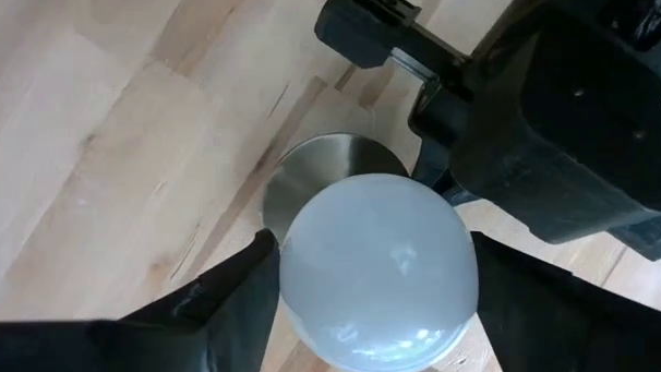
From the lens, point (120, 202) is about 22 centimeters away.
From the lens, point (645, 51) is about 11 centimeters away.
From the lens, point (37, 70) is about 21 centimeters away.
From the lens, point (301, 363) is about 24 centimeters away.
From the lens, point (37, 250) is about 22 centimeters away.
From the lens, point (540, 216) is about 10 centimeters away.
